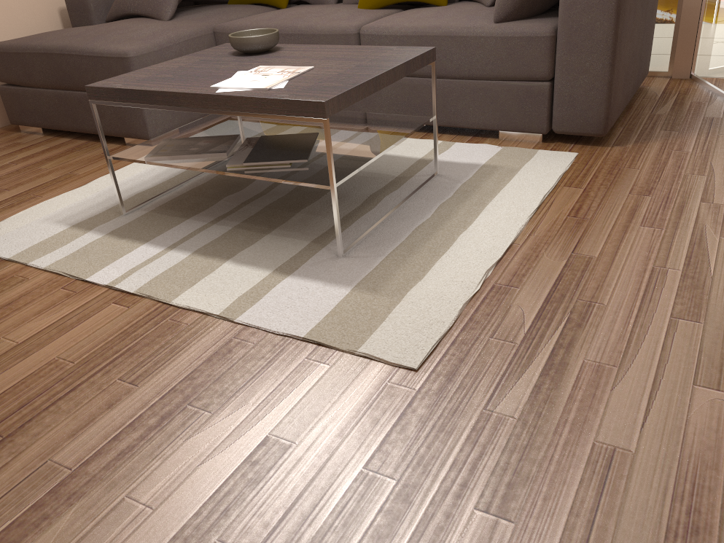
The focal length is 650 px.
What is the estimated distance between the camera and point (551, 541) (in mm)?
1215

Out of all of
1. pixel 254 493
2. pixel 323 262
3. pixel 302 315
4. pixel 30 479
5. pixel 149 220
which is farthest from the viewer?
pixel 149 220

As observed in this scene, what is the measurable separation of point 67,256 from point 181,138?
68 centimetres

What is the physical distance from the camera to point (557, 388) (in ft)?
5.23

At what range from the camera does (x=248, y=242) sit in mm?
2456

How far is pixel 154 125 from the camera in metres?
3.59

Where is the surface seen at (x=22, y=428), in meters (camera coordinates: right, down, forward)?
(-0.85, 0.39, 1.63)

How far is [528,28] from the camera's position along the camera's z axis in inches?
116

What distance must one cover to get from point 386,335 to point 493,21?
1.96 m

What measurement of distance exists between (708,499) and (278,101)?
1.61 m

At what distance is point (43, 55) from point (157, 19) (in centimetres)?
70

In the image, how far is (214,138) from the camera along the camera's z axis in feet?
8.88

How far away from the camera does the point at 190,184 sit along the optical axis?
3.05m

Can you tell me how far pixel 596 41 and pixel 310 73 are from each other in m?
1.33

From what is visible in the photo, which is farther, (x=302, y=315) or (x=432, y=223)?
(x=432, y=223)

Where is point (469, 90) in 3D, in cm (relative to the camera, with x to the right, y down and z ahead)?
(53, -90, 322)

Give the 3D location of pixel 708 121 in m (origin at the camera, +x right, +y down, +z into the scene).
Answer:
(1.76, -0.76, 3.27)

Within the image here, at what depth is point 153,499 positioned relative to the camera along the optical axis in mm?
1387

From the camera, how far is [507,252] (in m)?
2.23

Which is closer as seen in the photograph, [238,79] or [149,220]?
[238,79]

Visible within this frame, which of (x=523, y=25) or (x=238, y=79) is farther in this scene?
(x=523, y=25)

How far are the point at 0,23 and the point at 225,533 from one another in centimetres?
417

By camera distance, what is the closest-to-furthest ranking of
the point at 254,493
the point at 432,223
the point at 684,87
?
the point at 254,493 → the point at 432,223 → the point at 684,87
